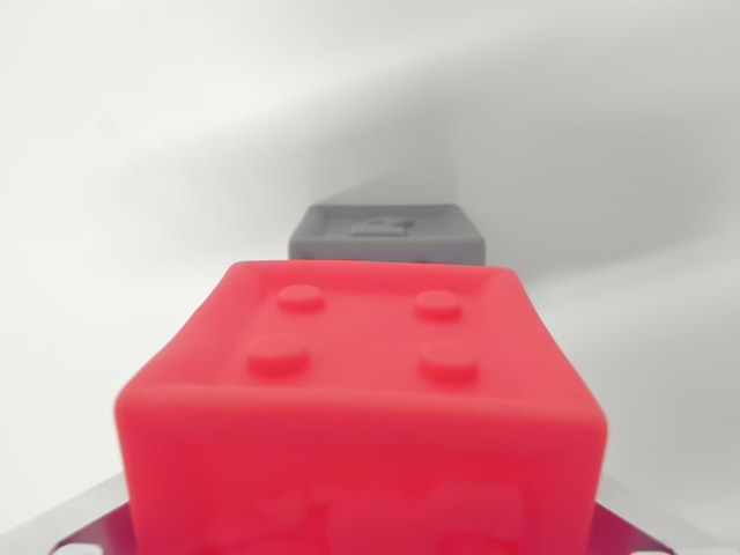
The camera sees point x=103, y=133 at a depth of 21 cm.
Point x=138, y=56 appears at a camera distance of 20 cm.
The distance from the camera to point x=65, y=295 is 23 cm.
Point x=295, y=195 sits 21 cm from the camera.
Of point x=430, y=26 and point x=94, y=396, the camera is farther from point x=94, y=396.
